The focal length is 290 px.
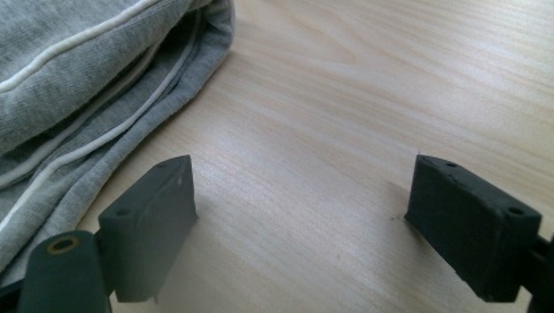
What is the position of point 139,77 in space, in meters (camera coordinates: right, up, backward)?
(-0.059, 0.034, -0.124)

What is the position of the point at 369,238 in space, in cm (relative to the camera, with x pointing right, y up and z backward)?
(3.2, -2.9, -10.0)

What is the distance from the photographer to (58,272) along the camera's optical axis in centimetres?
4.9

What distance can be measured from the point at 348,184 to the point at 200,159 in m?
0.059

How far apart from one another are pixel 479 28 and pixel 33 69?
197 mm

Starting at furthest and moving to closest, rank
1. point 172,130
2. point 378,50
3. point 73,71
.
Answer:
1. point 378,50
2. point 172,130
3. point 73,71

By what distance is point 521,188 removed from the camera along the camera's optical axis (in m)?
0.108

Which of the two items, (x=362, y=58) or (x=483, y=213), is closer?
(x=483, y=213)

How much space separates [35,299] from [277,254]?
2.62 inches

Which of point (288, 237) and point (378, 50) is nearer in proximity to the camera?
point (288, 237)

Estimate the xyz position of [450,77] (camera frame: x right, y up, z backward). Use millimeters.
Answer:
(82, 38, -135)

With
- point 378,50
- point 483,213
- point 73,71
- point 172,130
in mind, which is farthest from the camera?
point 378,50

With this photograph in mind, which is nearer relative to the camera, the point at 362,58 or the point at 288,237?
the point at 288,237

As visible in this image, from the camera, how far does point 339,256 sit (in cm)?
9.7

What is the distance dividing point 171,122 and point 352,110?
79 mm

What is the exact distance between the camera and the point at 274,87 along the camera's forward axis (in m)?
0.133

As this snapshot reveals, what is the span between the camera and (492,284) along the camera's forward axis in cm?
6.1

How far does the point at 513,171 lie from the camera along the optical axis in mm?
112

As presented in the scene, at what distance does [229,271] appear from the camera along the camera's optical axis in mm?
96

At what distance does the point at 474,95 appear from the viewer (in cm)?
13.0

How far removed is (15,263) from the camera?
0.306ft

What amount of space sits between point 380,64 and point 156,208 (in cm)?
12.1

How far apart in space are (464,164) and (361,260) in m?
0.058
